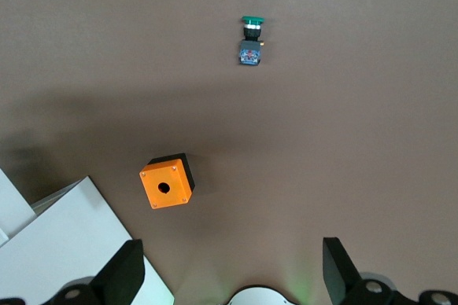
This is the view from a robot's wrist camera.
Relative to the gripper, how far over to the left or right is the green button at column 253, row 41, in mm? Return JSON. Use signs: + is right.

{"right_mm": 13}

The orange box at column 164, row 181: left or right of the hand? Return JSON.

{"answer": "left"}

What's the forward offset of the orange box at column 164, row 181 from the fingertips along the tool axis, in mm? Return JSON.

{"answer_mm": 384}

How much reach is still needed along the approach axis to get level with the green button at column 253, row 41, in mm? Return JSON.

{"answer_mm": 375}

